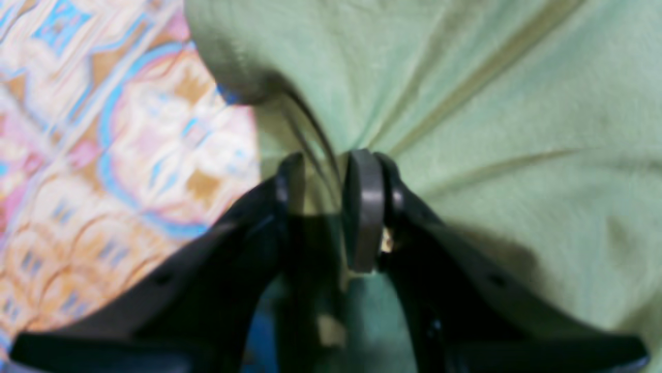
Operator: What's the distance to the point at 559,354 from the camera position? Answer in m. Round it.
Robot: Approximately 0.04 m.
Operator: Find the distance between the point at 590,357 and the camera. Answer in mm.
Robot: Approximately 42 mm.
